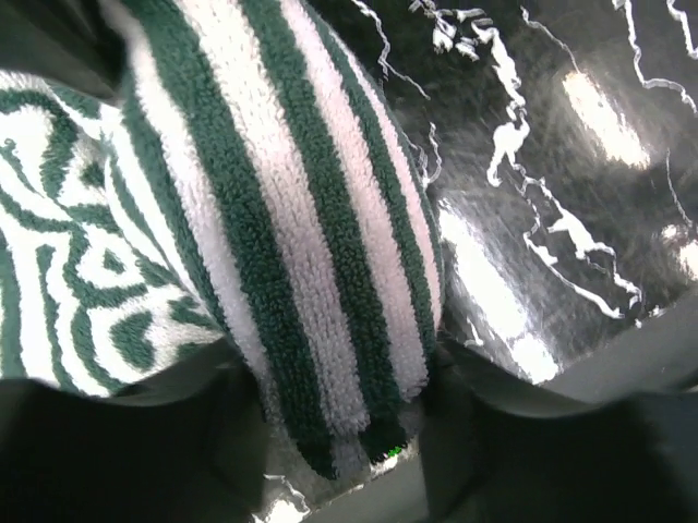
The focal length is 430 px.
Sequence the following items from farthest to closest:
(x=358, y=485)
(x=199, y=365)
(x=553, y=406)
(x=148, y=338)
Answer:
(x=358, y=485), (x=148, y=338), (x=199, y=365), (x=553, y=406)

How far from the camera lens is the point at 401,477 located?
0.531ft

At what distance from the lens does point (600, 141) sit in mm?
140

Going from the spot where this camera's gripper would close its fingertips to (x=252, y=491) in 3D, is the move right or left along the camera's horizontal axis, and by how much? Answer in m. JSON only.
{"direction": "left", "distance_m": 0.019}

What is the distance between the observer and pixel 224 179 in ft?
0.26

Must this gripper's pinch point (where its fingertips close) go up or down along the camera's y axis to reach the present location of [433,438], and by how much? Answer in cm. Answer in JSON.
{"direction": "down", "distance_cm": 1.8}

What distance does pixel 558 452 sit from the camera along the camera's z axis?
44 mm

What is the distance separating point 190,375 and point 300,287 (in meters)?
0.03

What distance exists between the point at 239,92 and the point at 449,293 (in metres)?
0.10

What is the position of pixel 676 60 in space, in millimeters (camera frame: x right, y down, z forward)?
(105, -66, 135)

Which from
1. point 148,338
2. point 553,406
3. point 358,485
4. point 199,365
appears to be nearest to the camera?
point 553,406

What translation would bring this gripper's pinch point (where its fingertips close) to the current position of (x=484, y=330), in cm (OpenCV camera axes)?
(5.0, 0.4, 0.2)

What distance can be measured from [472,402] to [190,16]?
0.09 m

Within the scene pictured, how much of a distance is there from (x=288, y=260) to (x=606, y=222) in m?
0.12

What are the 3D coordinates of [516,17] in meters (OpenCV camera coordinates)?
(0.055, -0.082, 0.138)

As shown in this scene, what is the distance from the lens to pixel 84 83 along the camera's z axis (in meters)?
0.08

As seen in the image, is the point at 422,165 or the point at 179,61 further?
the point at 422,165

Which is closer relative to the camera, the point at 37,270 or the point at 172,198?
the point at 172,198

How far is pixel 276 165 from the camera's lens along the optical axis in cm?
7.9

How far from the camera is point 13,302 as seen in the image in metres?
0.15

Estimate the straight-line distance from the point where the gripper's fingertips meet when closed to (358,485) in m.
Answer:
0.07

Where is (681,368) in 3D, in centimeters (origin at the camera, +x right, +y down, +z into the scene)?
(11.6, 3.6, 14.8)

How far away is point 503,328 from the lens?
15.0 centimetres

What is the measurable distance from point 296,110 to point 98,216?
0.09 metres

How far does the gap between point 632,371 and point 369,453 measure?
0.344ft

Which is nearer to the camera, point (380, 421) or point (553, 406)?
point (553, 406)

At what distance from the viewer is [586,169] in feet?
0.47
